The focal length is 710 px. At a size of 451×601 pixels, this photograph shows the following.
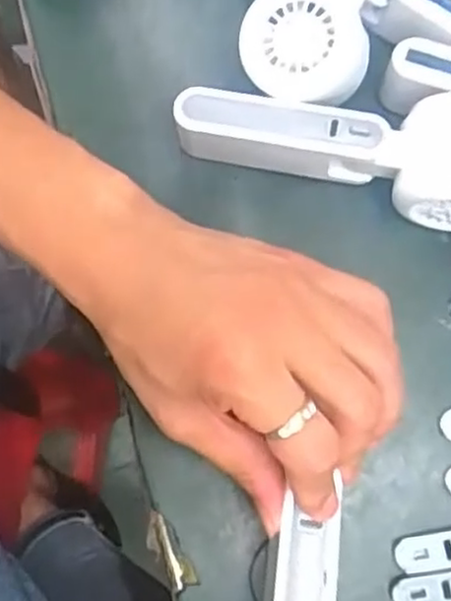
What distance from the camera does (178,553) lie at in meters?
0.340

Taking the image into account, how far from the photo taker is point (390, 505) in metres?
0.343

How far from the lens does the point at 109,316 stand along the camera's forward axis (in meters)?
0.295

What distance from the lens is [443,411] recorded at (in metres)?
0.353

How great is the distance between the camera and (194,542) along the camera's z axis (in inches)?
13.27

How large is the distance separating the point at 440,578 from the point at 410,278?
138 millimetres

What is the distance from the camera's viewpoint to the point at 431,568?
33.6cm

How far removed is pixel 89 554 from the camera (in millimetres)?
675

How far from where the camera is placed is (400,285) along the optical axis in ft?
1.202

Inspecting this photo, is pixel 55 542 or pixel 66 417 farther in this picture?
pixel 66 417

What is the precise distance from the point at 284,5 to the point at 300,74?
3.3 cm

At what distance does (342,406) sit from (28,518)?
51.1cm

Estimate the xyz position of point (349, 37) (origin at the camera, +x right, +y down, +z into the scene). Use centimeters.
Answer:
(5.7, -12.2, 32.2)

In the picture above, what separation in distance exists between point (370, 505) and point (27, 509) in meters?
0.452

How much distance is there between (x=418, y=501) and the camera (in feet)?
1.127

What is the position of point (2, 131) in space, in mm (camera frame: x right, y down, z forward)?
(-97, -74, 297)

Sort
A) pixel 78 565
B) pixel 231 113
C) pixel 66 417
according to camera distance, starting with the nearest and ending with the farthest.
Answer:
pixel 231 113 → pixel 78 565 → pixel 66 417

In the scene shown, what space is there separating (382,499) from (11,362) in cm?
32.4

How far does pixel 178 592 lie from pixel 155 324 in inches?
5.50

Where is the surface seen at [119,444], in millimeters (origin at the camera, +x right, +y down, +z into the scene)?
(-163, 217, 1091)

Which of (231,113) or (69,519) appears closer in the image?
(231,113)

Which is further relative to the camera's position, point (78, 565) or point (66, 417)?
point (66, 417)

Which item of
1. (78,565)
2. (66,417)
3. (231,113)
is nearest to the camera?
(231,113)
